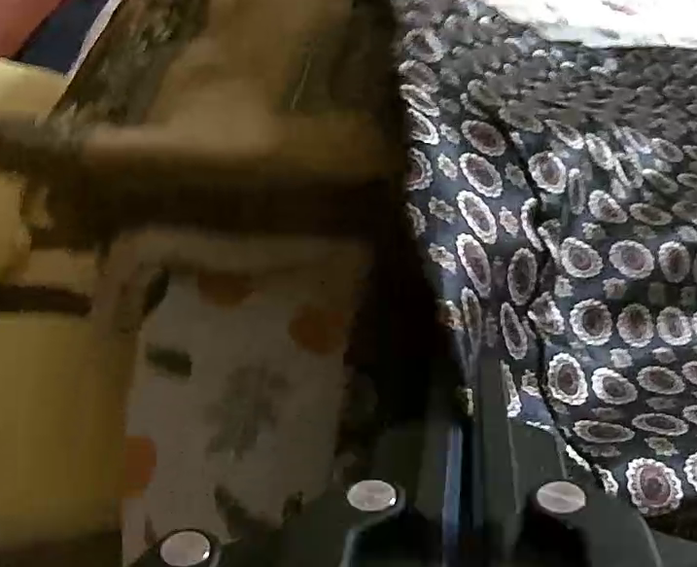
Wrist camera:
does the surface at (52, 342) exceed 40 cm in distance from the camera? No.
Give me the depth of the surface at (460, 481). 8.9 cm.
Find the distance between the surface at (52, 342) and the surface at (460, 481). 26.6 cm.
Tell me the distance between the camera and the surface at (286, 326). 20.1 cm.
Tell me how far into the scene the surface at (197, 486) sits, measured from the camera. 16.4 cm.
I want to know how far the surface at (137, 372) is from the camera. 18.8 cm.
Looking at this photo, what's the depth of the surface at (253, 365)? 19.1 cm.
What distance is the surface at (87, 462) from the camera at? 26.0 cm.
